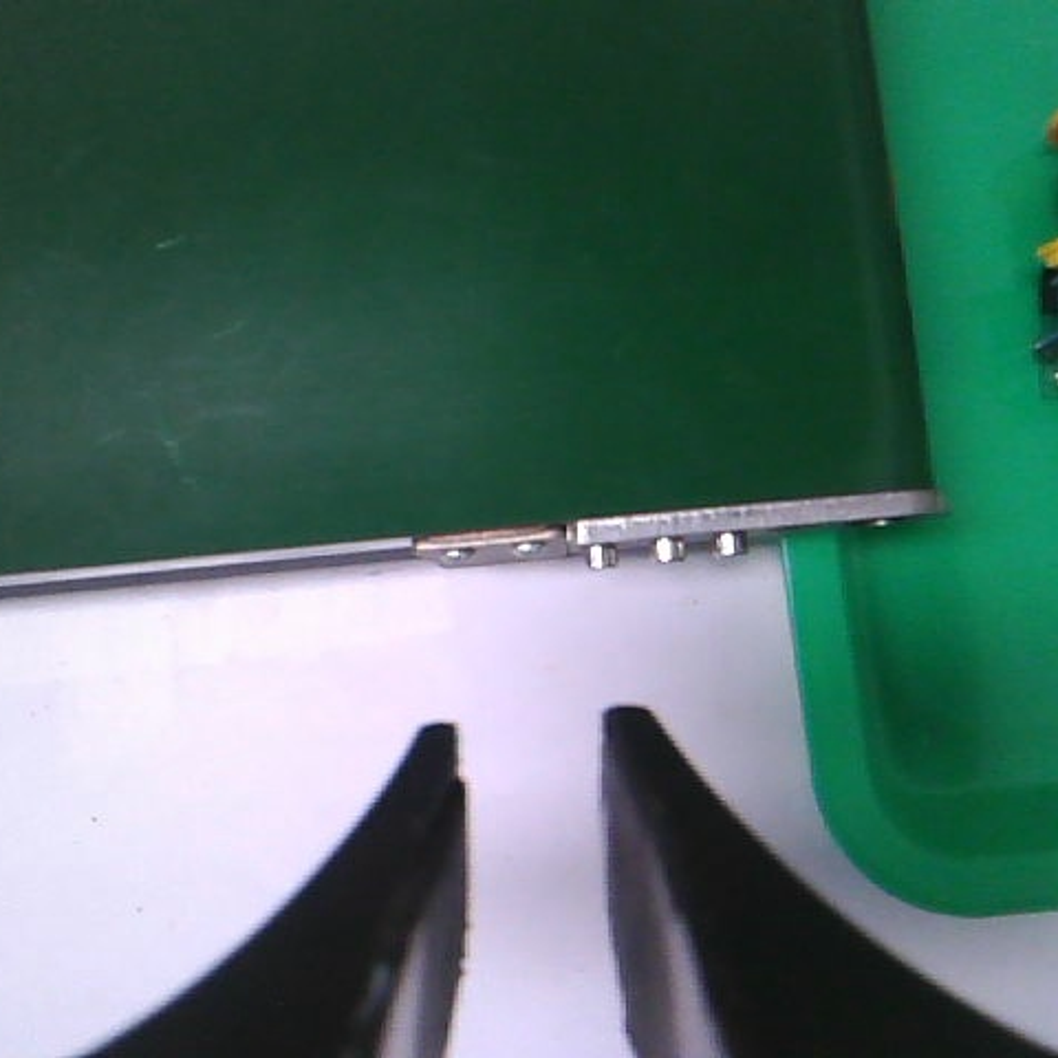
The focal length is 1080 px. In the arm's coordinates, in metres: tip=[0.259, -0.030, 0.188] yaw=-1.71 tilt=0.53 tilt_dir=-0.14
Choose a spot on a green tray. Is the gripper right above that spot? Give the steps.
Green tray: pixel (1019, 660)
Going straight down, the gripper lands at: (549, 733)
Offset right in the image: about 0.125 m
Offset up in the image: about 0.016 m
Image right, in the arm's axes = (cos(yaw), sin(yaw)) = (cos(-1.71), sin(-1.71)) = (-0.139, -0.990)
Image up, in the arm's axes = (-sin(yaw), cos(yaw)) = (0.990, -0.139)
Move = offset right * image right + offset up * image up = 0.125 * (-0.139, -0.990) + 0.016 * (0.990, -0.139) = (-0.002, -0.126) m
New position = tip + move = (0.259, -0.030) + (-0.002, -0.126) = (0.257, -0.156) m
Distance to move = sqrt((-0.002)^2 + (-0.126)^2) = 0.126 m
Lined up (within 0.02 m)? 0.126 >= 0.02, so no
